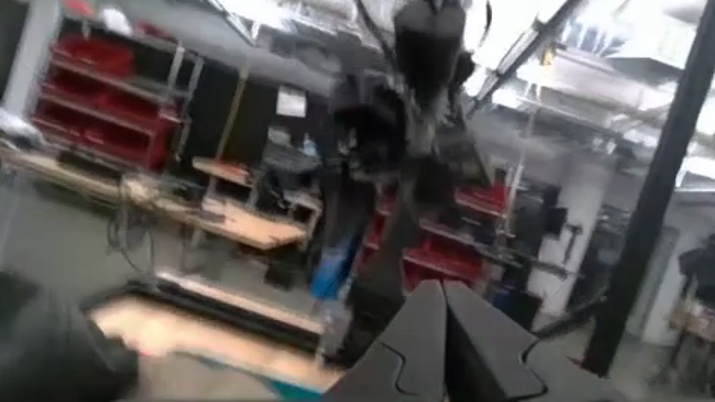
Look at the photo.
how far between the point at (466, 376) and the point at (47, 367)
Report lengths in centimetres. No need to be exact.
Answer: approx 32 cm
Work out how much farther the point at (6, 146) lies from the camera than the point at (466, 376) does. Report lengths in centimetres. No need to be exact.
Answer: It's 218 cm deeper.
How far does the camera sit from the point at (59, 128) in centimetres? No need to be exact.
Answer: 501 cm, roughly.
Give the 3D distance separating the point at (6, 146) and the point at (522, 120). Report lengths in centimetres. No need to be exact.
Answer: Close to 364 cm.
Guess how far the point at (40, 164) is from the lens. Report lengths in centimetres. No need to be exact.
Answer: It's roughly 220 cm from the lens.
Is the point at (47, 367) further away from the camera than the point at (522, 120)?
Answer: no
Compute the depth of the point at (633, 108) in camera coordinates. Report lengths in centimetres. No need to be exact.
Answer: Roughly 407 cm from the viewpoint.
